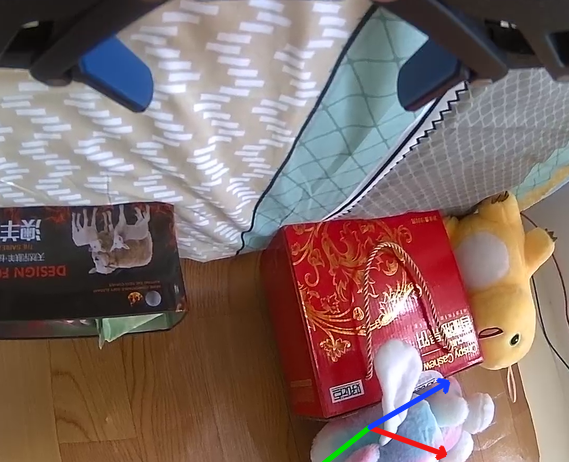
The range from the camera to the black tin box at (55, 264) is 8.7 inches.
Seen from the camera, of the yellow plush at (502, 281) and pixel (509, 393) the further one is pixel (509, 393).
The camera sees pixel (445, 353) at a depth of 14.3 inches.
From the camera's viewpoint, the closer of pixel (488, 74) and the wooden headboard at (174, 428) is pixel (488, 74).
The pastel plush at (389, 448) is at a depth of 11.1 inches.
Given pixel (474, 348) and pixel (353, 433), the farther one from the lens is pixel (474, 348).
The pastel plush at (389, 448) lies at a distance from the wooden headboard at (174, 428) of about 8.3 inches.
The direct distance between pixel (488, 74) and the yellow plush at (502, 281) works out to 15.2 inches.
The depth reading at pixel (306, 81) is 7.0 inches.
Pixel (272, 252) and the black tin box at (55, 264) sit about 8.9 inches from each other.
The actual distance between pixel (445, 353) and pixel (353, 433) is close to 5.1 inches.
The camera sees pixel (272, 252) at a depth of 15.9 inches.
